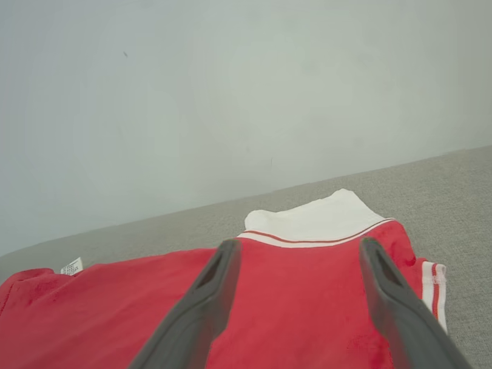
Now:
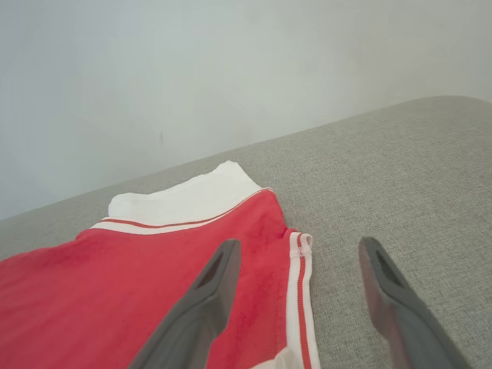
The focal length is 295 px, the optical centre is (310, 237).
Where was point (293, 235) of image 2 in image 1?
[426, 264]
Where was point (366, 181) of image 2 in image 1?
[484, 219]
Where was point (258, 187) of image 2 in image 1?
[379, 216]
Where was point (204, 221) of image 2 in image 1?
[334, 242]
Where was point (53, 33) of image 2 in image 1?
[201, 72]
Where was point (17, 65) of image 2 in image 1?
[169, 96]
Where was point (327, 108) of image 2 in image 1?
[425, 142]
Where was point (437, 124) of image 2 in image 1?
out of view
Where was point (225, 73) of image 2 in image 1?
[336, 108]
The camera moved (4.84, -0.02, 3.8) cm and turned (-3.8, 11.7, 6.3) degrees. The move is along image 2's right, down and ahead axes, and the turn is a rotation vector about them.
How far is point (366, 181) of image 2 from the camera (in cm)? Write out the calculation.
Same point in image 1: (484, 219)
Lens distortion: small
Corrected for the turn = (484, 219) rotated by (3.8, -11.7, -6.3) degrees = (408, 187)
Shift in x = 408 - 366 = 42 px
Pixels from centre = 408 - 310 = 98 px
Depth = (focal length * move right - pixels from centre * move ahead) / shift = (295 * 4.84 - 98 * 3.8) / 42 = (1427.8 - 372.4) / 42 = 1055.4 / 42 = 25.1 cm
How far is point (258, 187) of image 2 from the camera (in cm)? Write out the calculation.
Same point in image 1: (379, 216)
Lens distortion: small
Corrected for the turn = (379, 216) rotated by (3.8, -11.7, -6.3) degrees = (314, 193)
Shift in x = 314 - 258 = 56 px
Pixels from centre = 314 - 310 = 4 px
Depth = (focal length * move right - pixels from centre * move ahead) / shift = (295 * 4.84 - 4 * 3.8) / 56 = (1427.8 - 15.2) / 56 = 1412.6 / 56 = 25.2 cm
